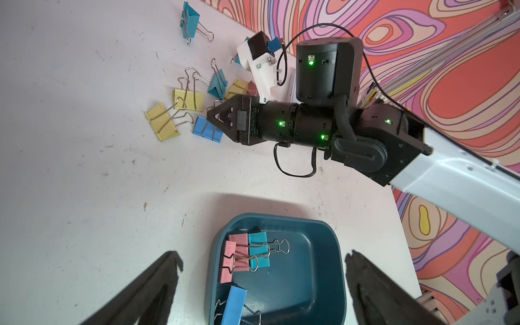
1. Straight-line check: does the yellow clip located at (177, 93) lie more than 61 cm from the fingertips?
No
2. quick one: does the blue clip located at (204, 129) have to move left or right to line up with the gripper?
Right
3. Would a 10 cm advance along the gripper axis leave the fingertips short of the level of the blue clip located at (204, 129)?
Yes
